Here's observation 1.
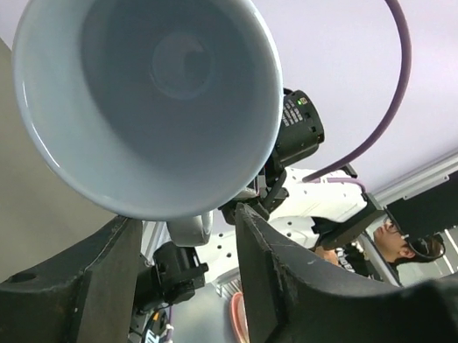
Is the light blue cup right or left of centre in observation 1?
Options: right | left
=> left
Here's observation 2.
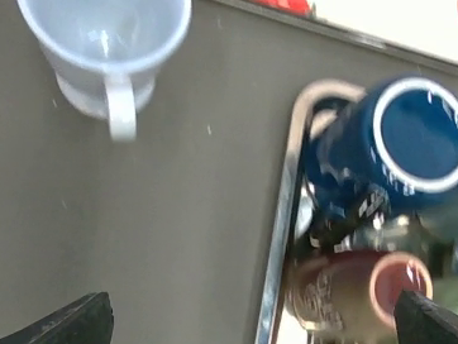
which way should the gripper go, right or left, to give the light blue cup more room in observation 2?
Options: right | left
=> right
